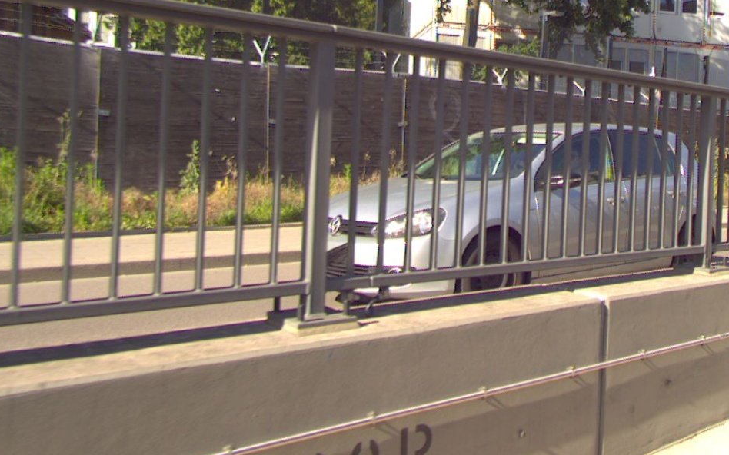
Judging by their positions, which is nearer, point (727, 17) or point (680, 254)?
point (680, 254)

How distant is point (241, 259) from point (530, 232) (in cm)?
363

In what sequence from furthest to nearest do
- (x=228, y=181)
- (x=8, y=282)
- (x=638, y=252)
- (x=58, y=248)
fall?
(x=228, y=181), (x=58, y=248), (x=8, y=282), (x=638, y=252)

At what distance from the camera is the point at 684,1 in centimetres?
3698

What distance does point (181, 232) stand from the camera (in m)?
9.42

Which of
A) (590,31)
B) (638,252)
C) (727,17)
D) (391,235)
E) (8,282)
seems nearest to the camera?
(391,235)

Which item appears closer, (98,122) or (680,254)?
(680,254)

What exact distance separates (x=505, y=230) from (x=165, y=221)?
18.6 ft

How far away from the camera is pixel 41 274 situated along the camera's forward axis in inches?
284

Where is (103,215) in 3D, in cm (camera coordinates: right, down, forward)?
(-301, -16, 944)

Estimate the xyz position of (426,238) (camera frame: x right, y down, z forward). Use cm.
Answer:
(44, 7, 529)

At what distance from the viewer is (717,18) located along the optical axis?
31264 millimetres

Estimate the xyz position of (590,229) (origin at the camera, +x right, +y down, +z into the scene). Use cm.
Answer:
(178, 2, 584)

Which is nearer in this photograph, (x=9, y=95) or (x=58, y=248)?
(x=58, y=248)

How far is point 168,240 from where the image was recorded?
8.69 m

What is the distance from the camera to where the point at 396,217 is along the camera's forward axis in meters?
5.46

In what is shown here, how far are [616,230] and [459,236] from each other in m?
1.55

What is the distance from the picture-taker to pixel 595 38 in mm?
24931

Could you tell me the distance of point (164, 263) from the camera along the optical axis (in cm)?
781

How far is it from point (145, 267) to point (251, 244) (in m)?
1.30

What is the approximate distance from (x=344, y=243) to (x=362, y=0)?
30528 millimetres

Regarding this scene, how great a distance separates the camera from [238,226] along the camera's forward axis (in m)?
9.96

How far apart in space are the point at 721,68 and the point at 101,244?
3039cm
